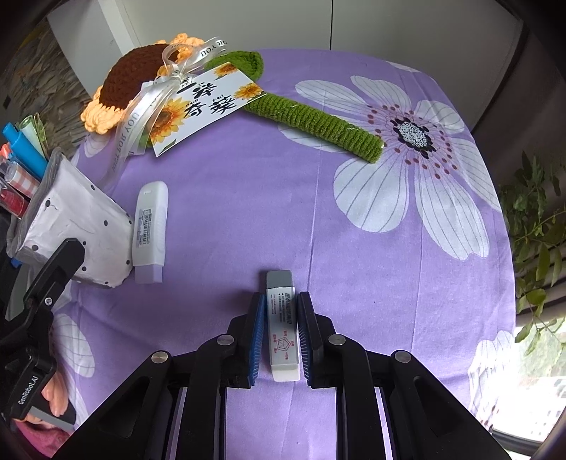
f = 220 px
the spot at <343, 87> camera distance ... 20.1 centimetres
the spot at <359, 168>–the spot at <343, 87> distance ... 13.0 centimetres
the spot at <382, 159> observed depth ... 16.2 centimetres
the spot at <359, 168> z-depth ... 15.9 centimetres
the spot at <306, 124> depth estimate ... 15.7 centimetres
